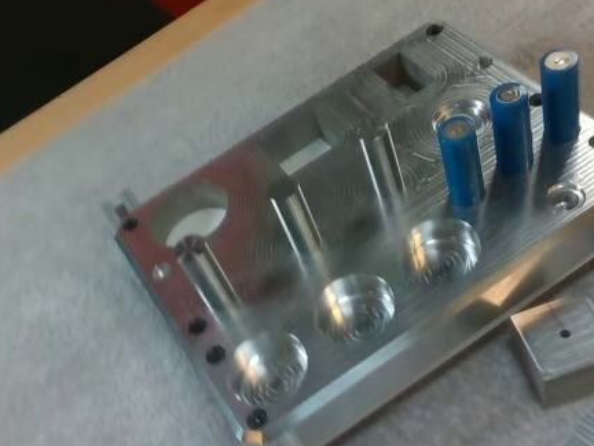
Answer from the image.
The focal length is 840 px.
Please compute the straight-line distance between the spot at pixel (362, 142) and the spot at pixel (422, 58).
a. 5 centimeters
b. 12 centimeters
b
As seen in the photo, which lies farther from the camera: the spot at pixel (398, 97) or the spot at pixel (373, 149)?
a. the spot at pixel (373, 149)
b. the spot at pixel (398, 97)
b
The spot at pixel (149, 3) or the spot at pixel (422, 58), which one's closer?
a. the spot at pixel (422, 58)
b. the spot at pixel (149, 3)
a
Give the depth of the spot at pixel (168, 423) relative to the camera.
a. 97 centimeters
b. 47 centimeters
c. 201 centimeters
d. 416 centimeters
b
